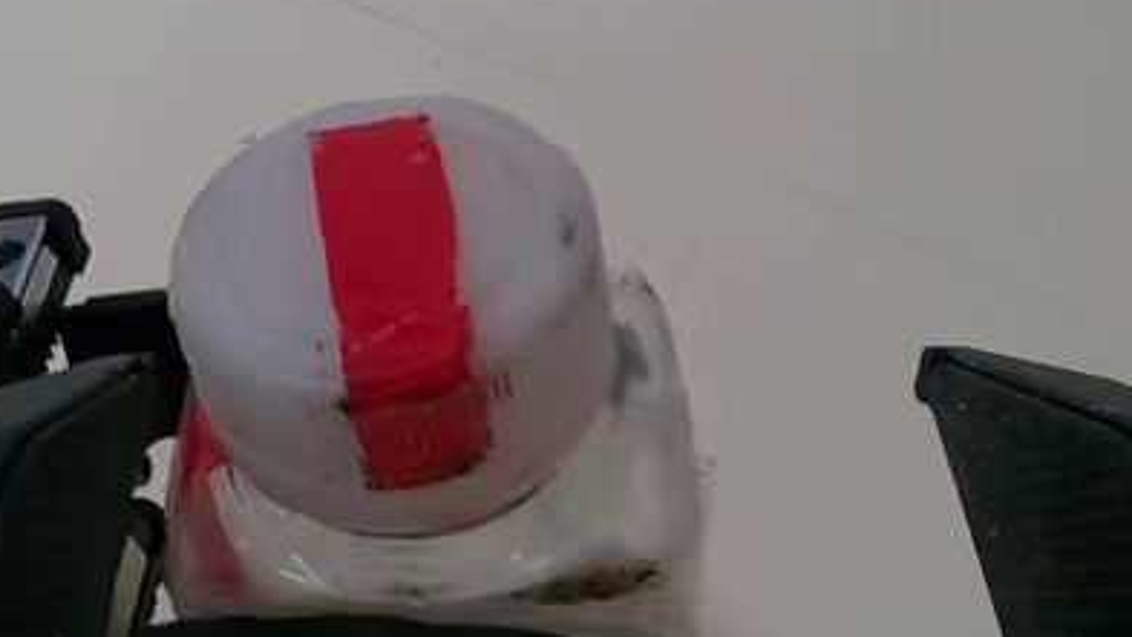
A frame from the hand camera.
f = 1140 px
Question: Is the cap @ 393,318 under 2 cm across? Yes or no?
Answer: no

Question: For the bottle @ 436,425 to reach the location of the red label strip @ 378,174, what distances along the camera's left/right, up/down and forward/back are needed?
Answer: left by 0.5 cm, then up by 2.0 cm, then forward by 0.7 cm

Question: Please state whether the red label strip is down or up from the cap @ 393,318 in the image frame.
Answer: up

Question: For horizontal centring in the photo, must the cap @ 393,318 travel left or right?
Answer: right

